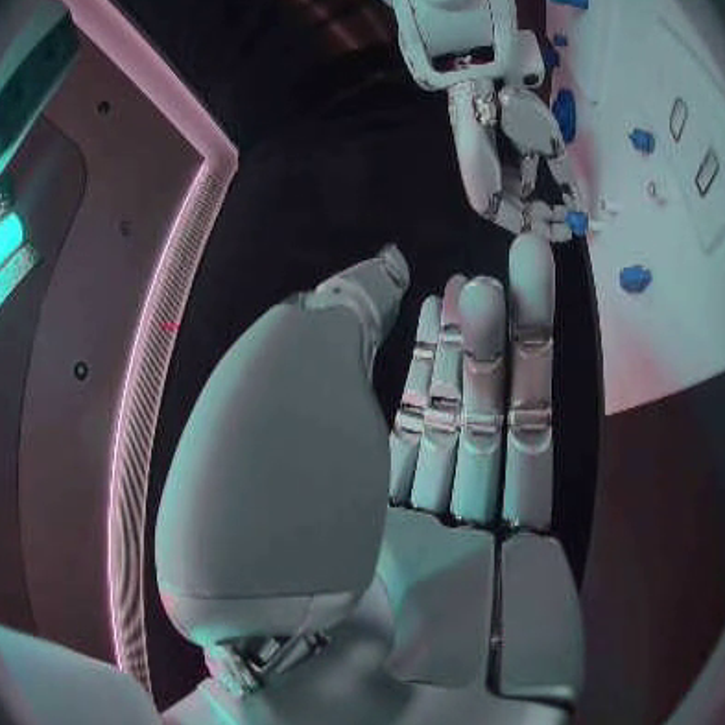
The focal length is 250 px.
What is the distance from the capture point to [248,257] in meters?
0.859

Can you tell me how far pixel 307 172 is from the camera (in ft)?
2.786

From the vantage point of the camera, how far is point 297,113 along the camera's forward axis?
1.012m

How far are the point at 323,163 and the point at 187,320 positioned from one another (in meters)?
0.771

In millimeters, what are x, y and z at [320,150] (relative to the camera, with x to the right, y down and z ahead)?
(-166, -669, 858)

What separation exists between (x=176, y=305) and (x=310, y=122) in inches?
35.30

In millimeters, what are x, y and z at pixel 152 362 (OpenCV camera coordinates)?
(-879, -1, 846)

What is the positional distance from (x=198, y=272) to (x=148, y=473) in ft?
2.474

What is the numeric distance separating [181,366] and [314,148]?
89.2 centimetres

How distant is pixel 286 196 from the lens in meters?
0.857

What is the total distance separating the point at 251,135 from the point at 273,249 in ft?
2.488

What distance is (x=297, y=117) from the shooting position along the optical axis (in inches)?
39.97

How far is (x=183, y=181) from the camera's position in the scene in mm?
896

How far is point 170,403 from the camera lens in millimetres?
871

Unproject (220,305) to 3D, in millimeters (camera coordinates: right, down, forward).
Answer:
(-534, -173, 859)

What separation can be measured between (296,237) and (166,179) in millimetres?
743

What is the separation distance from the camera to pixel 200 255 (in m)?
1.017

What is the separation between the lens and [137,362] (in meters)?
0.787
